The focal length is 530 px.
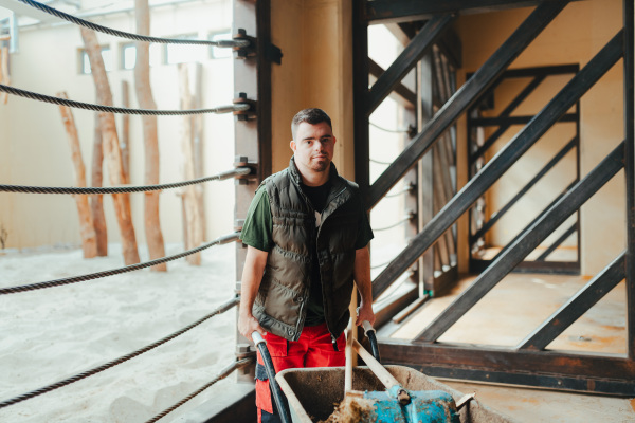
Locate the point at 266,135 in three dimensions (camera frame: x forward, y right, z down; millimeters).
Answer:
(2826, -271, -400)

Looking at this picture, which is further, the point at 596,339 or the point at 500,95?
the point at 500,95

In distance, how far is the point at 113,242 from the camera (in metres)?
12.9

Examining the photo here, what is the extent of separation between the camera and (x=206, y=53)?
11922 mm

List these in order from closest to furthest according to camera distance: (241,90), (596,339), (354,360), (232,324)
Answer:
(354,360), (241,90), (596,339), (232,324)

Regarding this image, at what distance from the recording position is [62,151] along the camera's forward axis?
43.1 ft

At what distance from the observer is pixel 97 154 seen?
32.0 feet

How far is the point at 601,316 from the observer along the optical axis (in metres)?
4.98

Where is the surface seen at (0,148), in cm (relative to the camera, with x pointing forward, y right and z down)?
(1262, -748, -149)

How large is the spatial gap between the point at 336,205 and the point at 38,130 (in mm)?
13116

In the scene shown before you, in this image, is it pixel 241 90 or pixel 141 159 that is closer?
pixel 241 90

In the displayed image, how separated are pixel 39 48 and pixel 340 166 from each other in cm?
1210

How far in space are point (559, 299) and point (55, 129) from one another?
39.5ft

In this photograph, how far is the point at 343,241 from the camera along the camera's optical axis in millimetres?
2088

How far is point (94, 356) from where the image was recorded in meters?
4.35

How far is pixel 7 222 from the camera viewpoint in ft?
40.1

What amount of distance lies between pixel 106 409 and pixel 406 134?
4.05m

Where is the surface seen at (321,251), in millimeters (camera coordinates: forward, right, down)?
(2047, 14, 152)

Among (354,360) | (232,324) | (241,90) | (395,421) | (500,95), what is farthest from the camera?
(500,95)

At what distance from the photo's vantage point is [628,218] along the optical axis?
3.01m

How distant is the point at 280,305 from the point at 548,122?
211cm

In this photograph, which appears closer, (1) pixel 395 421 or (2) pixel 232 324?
(1) pixel 395 421

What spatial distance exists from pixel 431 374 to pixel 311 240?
182cm
